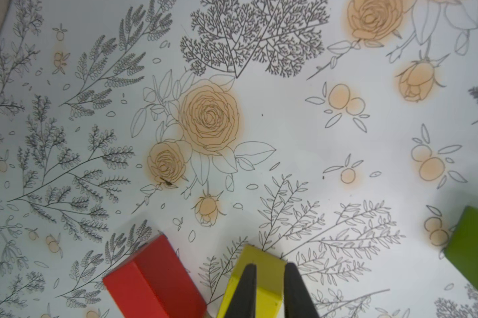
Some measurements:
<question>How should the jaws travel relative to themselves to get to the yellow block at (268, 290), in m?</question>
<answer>right: 0.001 metres, down: 0.028 metres, forward: 0.011 metres</answer>
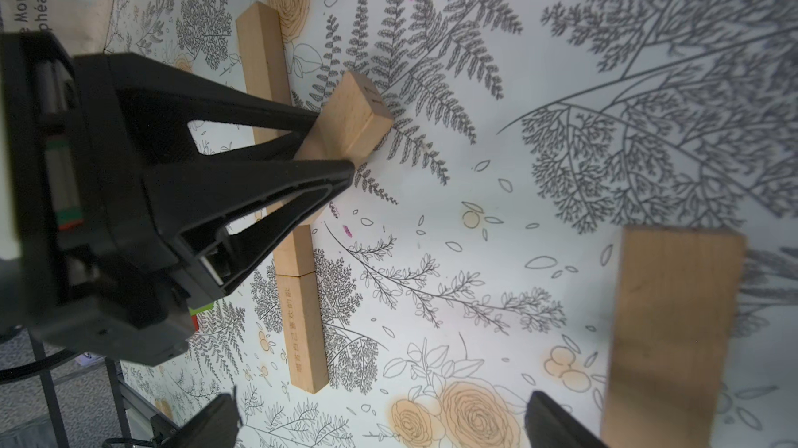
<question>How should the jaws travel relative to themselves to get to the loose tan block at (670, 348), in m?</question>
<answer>right: 0.088 metres, up: 0.020 metres, forward: 0.005 metres</answer>
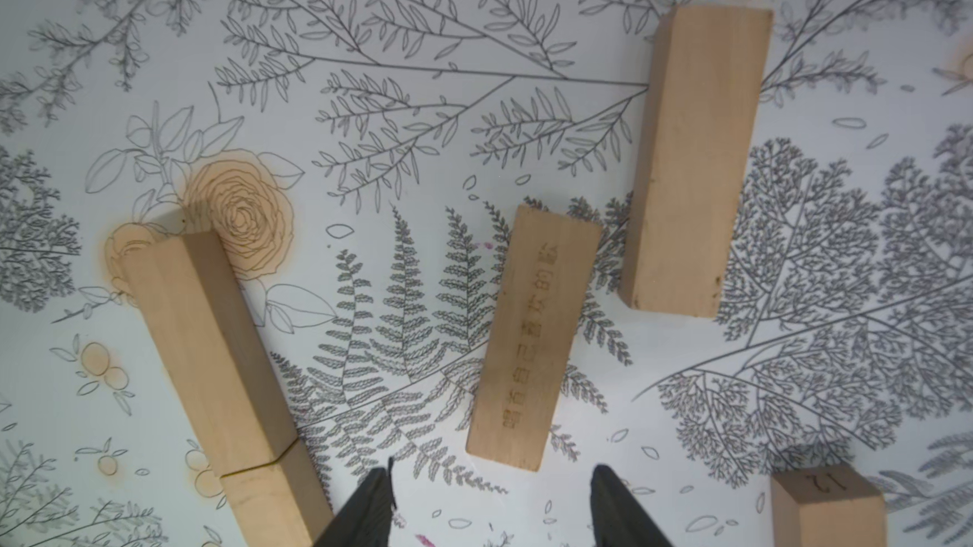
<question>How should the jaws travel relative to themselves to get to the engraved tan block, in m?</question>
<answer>right: 0.014 metres, up: 0.021 metres, forward: 0.031 metres</answer>
